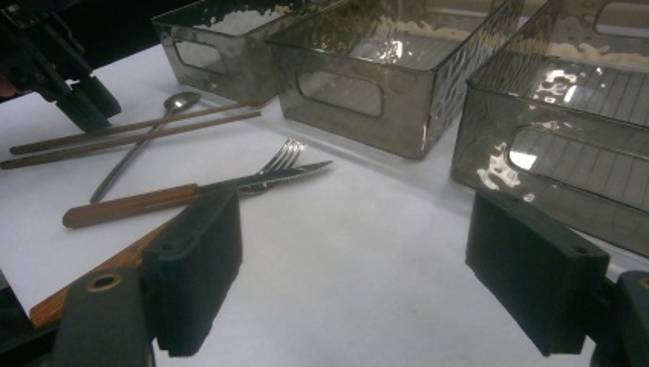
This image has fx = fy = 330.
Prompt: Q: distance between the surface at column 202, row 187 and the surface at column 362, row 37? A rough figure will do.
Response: About 28cm

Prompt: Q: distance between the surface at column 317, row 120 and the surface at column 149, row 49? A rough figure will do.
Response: About 37cm

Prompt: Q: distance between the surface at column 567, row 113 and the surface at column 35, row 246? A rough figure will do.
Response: About 35cm

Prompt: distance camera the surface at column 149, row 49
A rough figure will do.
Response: About 51cm

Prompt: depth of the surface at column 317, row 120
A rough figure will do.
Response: About 30cm

